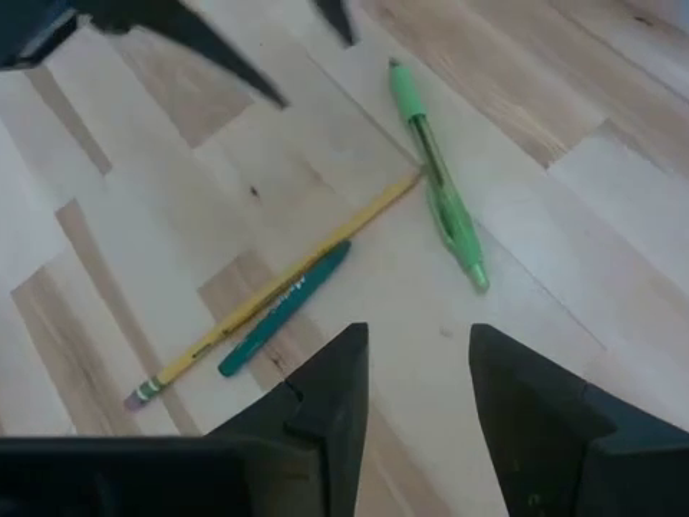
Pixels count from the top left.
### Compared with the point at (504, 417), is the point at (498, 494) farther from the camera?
Yes

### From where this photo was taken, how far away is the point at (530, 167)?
23.3 cm

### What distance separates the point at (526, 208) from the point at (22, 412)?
28.0 cm

